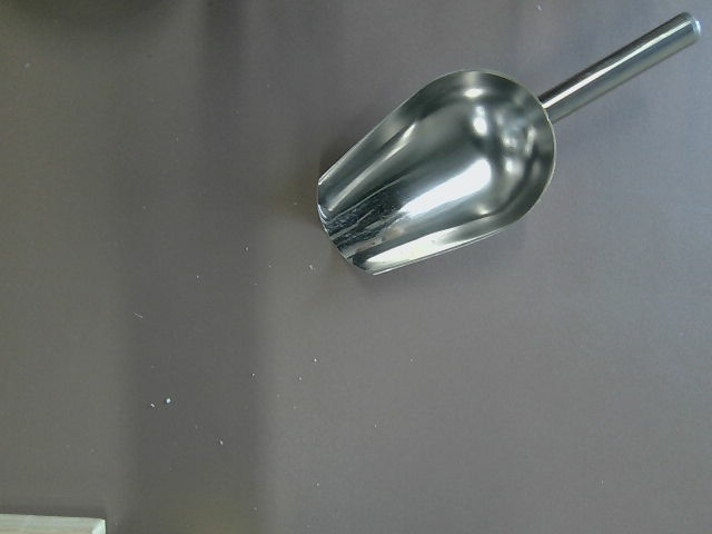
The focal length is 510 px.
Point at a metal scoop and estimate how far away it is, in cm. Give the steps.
Position in the image: (446, 167)
Opposite edges: (467, 70), (550, 178)
Span in the image = √((550 − 467)² + (178 − 70)²) = 136 px
True span ≈ 8.1 cm
Depth = focal length × true span ÷ span in the image = 510 × 8.1 ÷ 136 = 30.4 cm
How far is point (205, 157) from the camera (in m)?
0.335
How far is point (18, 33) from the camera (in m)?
0.327
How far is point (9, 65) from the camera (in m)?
0.328
